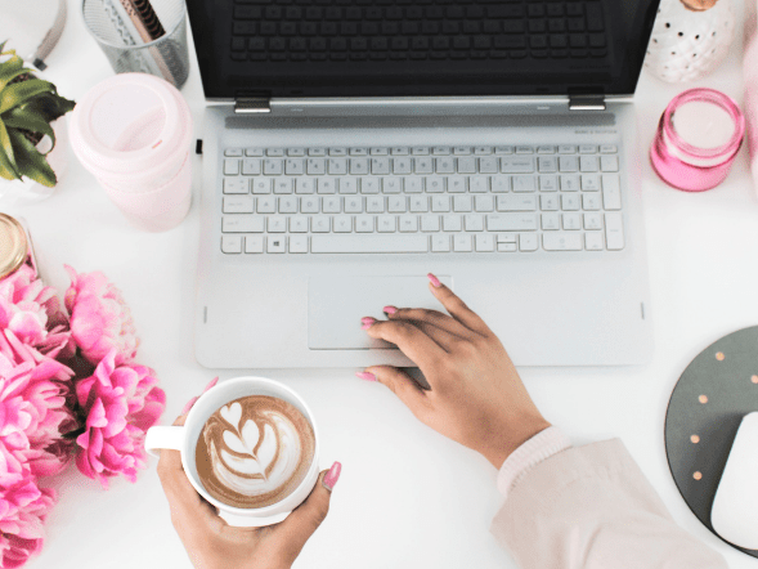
From this vantage point, how far off is the laptop keyboard at (x=421, y=201) in centimetres? Just the number. 72.5
Along the viewing direction, how far away is point (x=506, y=291) in centimetres? Just the number. 71.0
What's the camera depth reading for point (x=526, y=92) in centimetres? Just the number. 72.7
what is distance of point (x=54, y=222) to the camera
Use centimetres. Just the number. 74.1
